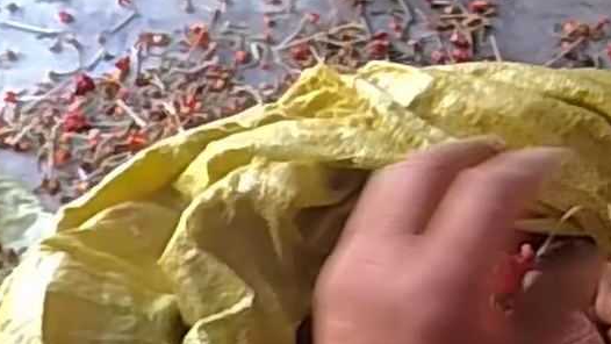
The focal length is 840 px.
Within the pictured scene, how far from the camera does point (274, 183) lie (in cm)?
52.8

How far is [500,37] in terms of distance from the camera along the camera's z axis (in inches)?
49.19

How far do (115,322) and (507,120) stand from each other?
276mm

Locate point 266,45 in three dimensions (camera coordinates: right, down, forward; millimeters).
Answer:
(-57, -192, 1284)

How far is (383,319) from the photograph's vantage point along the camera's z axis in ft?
0.905

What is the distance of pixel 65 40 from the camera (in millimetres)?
1313

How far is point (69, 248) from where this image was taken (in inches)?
21.48

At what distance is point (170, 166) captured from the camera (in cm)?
66.5

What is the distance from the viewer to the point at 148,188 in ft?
2.178

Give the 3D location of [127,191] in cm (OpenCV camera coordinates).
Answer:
(-13.0, 1.2, 66.1)

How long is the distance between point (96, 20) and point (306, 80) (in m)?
0.745

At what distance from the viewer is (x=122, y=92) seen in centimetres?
123.2

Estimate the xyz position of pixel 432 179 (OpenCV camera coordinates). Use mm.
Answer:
(44, 3, 292)

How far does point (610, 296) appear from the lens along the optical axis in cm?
38.7

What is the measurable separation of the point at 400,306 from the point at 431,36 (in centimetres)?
102.7
